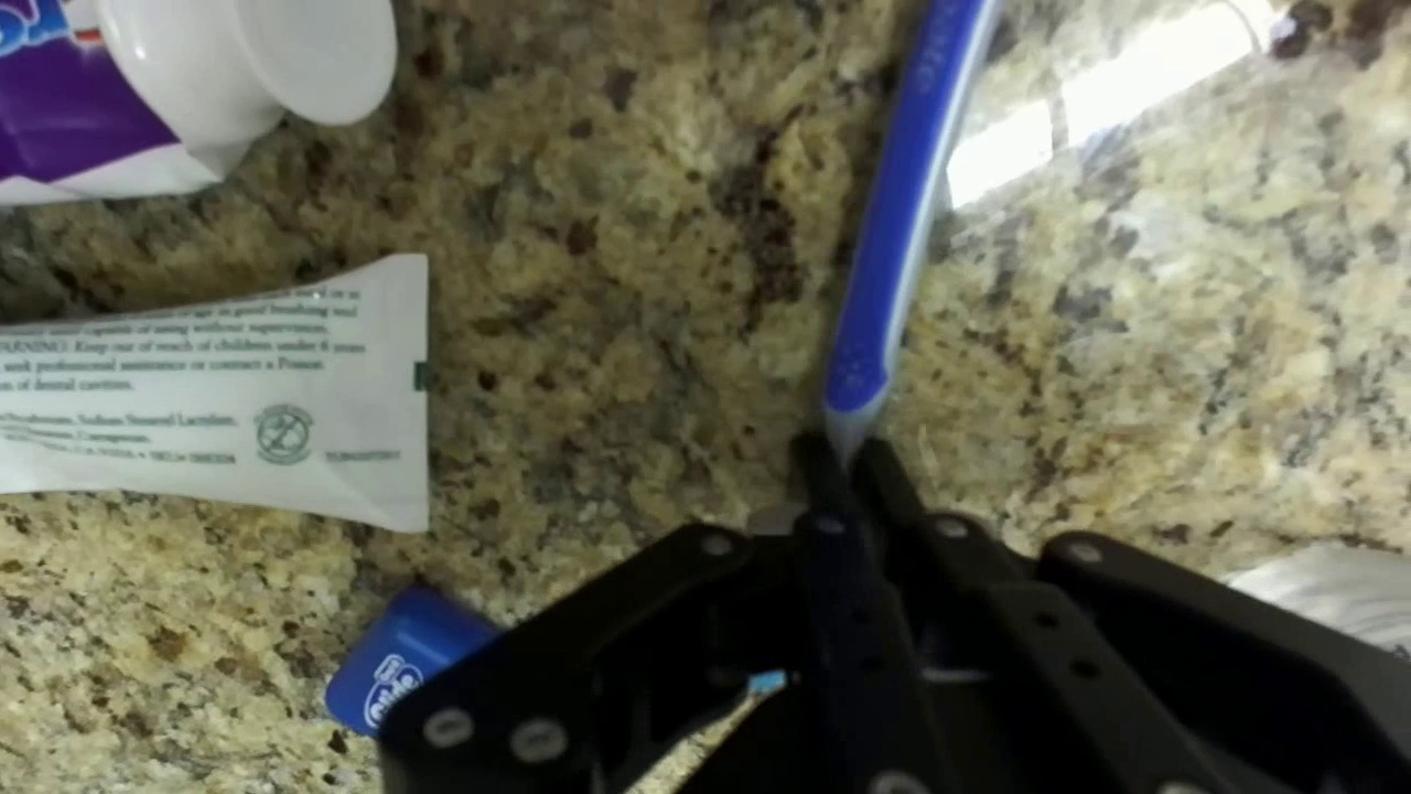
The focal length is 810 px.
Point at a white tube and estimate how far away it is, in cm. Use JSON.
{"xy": [222, 403], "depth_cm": 14.2}
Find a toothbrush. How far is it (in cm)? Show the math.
Position in the image: (907, 220)
Opposite edges: (866, 213), (929, 232)
Apparent span = √((929 − 866)² + (232 − 213)²) = 66 px
Physical span ≈ 1.2 cm
Distance = focal length × physical span ÷ apparent span = 810 × 1.2 ÷ 66 = 14.7 cm
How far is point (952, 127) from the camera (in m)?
0.137
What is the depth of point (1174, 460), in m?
0.167
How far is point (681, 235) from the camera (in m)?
0.155
